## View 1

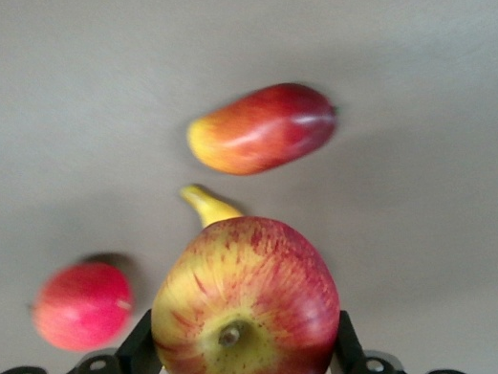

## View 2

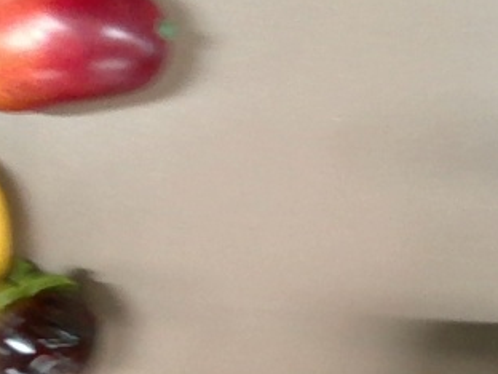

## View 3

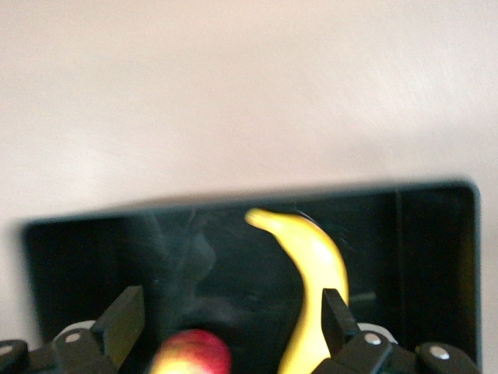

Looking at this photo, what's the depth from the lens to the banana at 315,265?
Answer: The camera is 0.271 metres from the banana at 315,265.
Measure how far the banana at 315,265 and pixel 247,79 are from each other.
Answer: 0.182 metres
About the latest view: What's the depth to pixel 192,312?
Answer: Estimated at 0.312 metres.
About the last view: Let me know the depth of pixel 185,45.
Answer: 0.280 metres or so.
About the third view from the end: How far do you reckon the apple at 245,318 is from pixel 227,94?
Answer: Somewhere around 0.246 metres.
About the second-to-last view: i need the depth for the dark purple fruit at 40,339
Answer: It's 0.301 metres away.
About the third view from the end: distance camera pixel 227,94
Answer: Somewhere near 0.332 metres.
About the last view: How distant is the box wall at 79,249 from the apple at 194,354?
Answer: Around 0.142 metres, point to point.
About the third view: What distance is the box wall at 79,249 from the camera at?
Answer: About 0.277 metres.
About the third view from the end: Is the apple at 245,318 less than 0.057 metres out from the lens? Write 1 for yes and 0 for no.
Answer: 0
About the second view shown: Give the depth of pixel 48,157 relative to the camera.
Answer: About 0.339 metres from the camera.
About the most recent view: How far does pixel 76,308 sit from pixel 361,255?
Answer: I get 0.270 metres.
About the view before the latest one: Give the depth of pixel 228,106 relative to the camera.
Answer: Roughly 0.324 metres from the viewpoint.
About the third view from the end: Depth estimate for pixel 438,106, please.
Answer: I'd say 0.338 metres.
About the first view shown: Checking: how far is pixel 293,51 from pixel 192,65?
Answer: Around 0.089 metres.
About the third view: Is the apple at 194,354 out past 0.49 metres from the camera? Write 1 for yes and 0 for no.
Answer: 0
